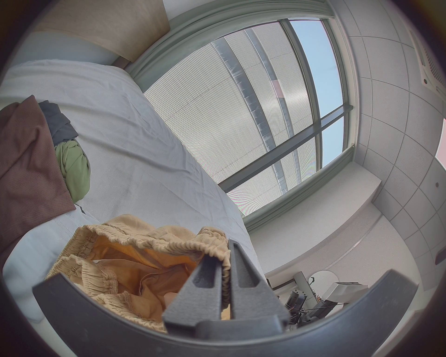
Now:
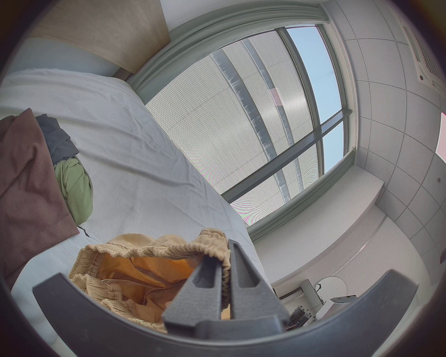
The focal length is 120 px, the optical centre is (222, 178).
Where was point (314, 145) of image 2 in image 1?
[313, 138]
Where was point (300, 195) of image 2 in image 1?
[296, 188]
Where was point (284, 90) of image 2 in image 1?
[286, 82]
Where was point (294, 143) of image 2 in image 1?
[294, 135]
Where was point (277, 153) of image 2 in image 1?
[276, 145]
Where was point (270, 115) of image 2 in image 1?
[271, 107]
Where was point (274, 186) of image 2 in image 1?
[272, 178]
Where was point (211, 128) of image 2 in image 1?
[209, 117]
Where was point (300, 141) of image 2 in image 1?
[299, 134]
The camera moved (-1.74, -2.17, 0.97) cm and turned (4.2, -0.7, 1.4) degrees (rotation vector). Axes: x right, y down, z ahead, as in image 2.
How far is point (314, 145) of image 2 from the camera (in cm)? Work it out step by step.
Same point in image 1: (313, 138)
Lens distortion: too large to triangulate
Depth ~ 150.2 cm
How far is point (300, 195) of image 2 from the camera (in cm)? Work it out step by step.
Same point in image 1: (296, 188)
Lens distortion: too large to triangulate
Depth ~ 171.0 cm
